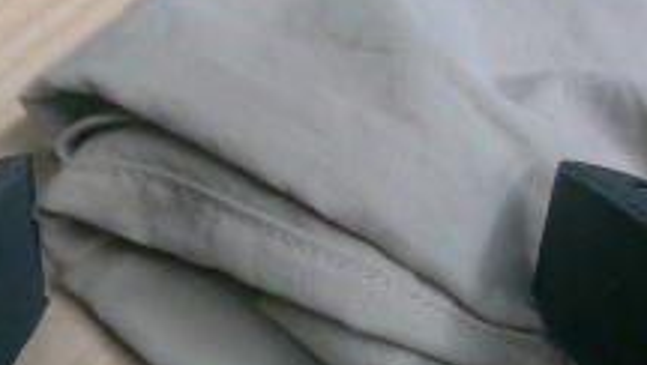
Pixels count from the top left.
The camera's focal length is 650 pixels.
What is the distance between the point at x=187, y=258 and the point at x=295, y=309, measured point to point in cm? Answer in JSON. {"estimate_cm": 1.6}
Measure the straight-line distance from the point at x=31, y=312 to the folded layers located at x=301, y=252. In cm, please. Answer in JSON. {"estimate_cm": 4.0}
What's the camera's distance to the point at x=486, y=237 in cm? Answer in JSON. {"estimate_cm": 9.5}
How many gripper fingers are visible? Two
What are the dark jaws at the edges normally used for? Gripping and holding objects
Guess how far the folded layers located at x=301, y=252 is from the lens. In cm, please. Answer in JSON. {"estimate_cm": 8.6}
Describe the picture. A folded piece of greyish-beige fabric with a stitched seam lies on a light wood-look surface, between two dark gripper fingers.
